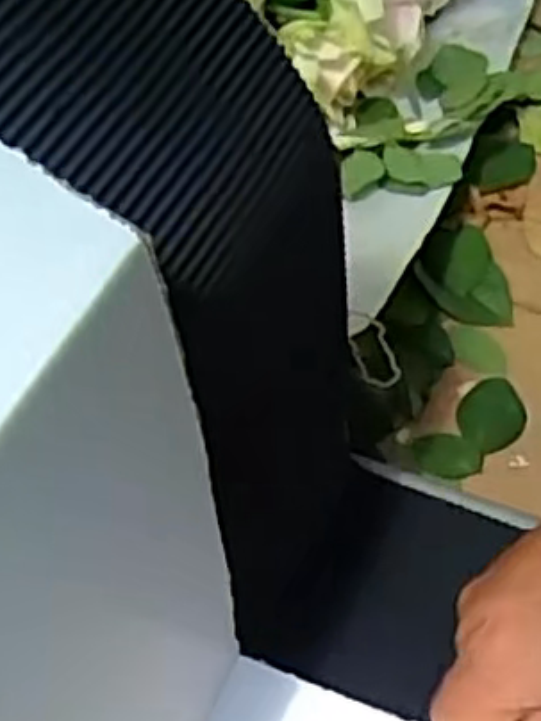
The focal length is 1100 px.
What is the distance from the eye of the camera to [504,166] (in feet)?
1.789

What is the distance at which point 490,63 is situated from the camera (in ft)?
1.899

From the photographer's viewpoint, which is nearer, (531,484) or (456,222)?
(531,484)

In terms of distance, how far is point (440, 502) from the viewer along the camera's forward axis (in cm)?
40.5

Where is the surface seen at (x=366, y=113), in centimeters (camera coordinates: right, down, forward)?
(4.9, -12.6, 57.1)

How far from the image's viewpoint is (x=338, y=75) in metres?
0.546

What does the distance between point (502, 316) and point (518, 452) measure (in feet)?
0.237

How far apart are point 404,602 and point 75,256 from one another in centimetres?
22.9

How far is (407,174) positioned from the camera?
500 millimetres

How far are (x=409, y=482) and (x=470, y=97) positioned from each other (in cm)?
22.8

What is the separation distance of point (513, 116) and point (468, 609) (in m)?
0.310

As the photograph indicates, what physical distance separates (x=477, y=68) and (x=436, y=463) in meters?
0.234

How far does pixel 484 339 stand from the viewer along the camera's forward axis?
0.480 metres

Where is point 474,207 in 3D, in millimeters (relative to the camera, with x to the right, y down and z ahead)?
(95, -71, 525)

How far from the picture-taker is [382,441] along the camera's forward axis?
17.87 inches

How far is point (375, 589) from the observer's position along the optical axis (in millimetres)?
403

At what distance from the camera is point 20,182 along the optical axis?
218mm

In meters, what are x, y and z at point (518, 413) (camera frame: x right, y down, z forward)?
(0.102, 0.022, 0.455)

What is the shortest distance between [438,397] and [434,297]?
0.171 feet
